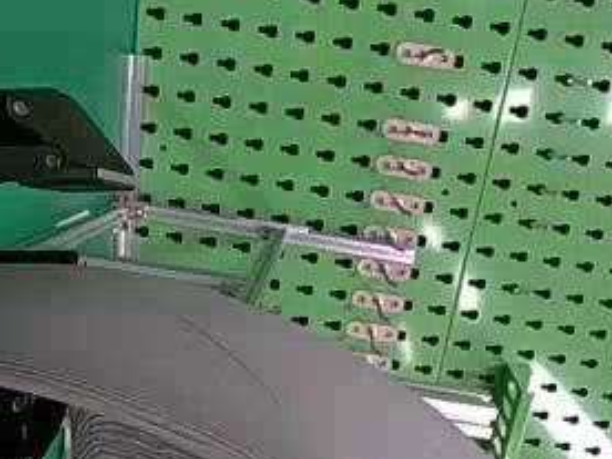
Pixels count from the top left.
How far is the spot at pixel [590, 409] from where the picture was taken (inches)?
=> around 28.4 in
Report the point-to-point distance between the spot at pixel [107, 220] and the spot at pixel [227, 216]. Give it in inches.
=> around 6.2 in
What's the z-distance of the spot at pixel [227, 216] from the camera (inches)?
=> around 27.1 in
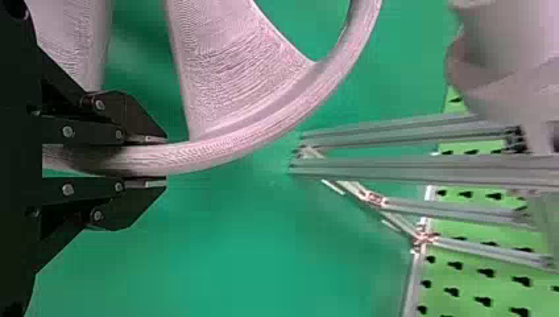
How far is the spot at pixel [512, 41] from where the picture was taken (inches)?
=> around 4.6 in
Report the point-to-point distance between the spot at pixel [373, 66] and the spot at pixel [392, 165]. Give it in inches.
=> around 12.2 in
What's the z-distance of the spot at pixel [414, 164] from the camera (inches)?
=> around 9.9 in
